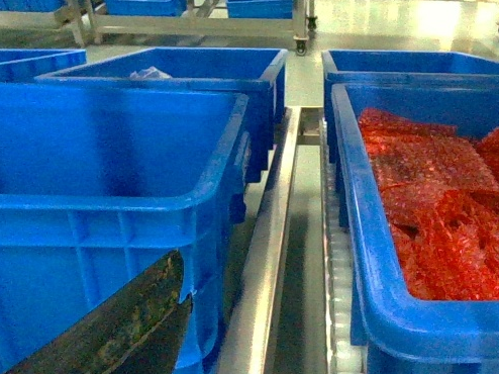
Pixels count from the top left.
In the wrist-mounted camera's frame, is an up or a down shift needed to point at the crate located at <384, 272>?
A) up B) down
B)
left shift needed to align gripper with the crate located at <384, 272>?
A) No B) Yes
A)
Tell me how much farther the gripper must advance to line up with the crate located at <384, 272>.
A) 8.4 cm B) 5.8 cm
B)
